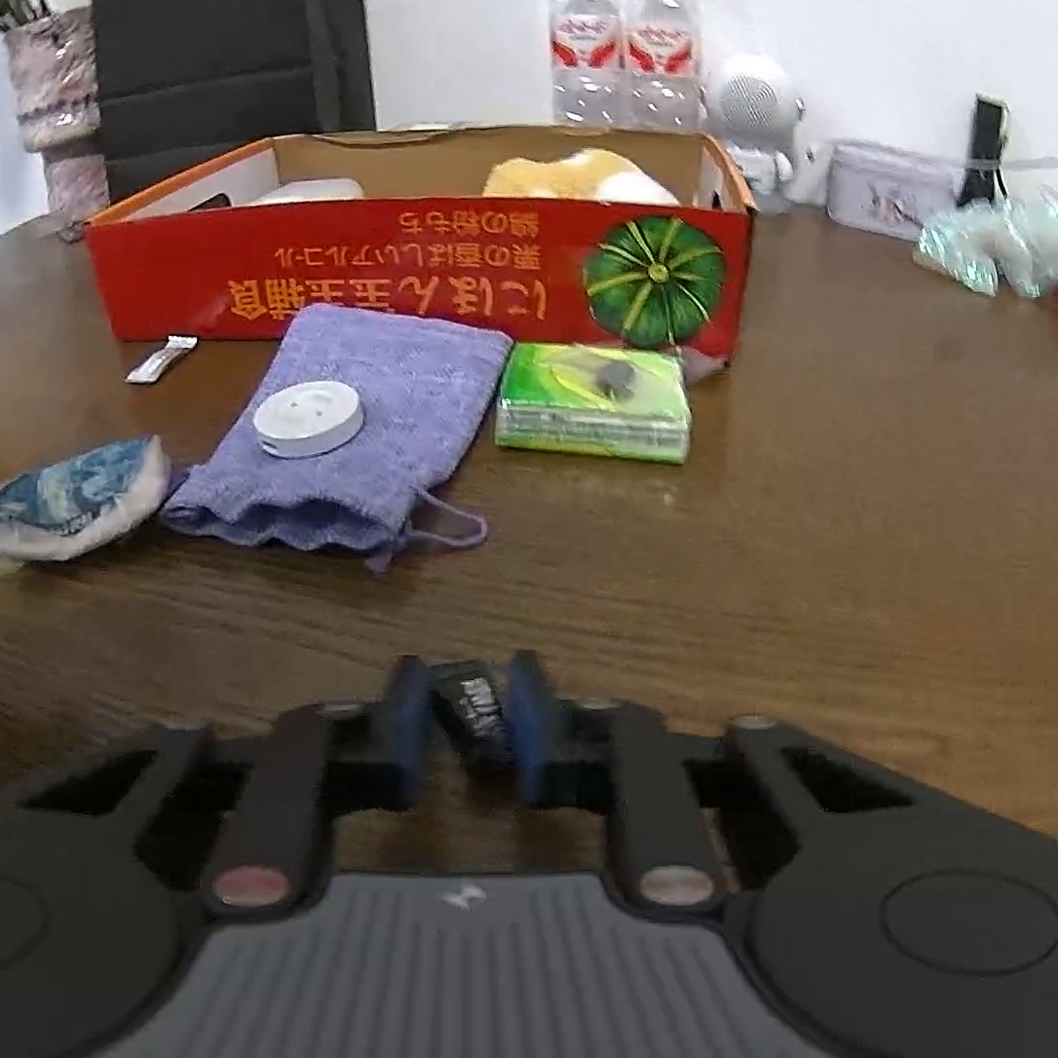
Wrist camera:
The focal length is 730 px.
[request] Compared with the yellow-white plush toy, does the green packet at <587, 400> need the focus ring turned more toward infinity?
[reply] No
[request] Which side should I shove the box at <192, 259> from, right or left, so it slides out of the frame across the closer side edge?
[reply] Right
